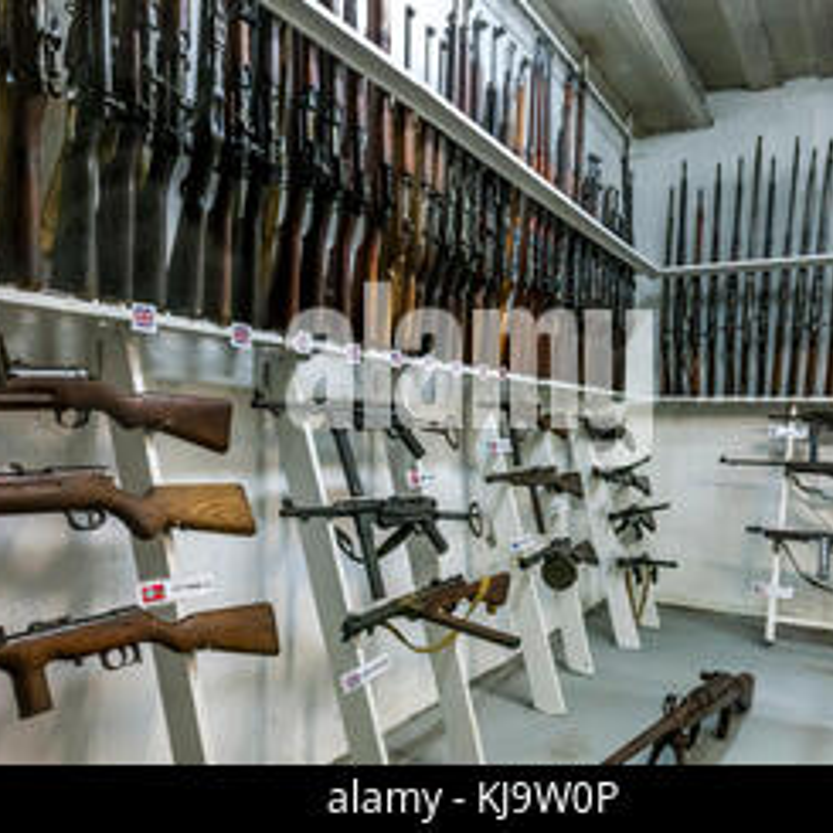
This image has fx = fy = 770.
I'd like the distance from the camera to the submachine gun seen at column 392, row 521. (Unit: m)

2.083 m or so.

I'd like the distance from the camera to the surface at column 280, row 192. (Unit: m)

1.869 m or so.

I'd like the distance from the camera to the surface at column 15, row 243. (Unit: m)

1.365 m or so.

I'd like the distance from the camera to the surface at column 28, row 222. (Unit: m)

1.371 m or so.

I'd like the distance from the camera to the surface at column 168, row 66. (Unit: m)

1.593 m or so.

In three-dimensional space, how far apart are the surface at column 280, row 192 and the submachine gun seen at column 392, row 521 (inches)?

Around 35.2 in.

